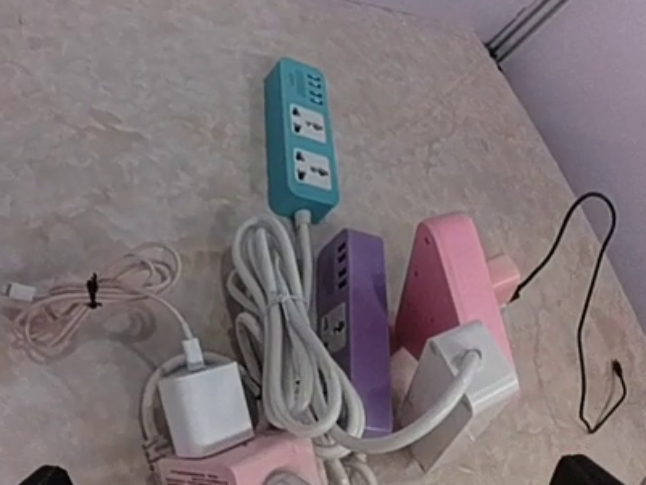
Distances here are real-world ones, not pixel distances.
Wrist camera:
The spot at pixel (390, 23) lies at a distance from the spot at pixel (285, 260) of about 494 mm.
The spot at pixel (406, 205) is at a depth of 557 mm.
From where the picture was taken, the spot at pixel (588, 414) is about 570 mm away.
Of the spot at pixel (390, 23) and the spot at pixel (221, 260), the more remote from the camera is the spot at pixel (390, 23).
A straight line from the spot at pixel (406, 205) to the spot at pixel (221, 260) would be 221 mm long.
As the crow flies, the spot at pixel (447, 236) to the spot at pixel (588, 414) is 373 mm.
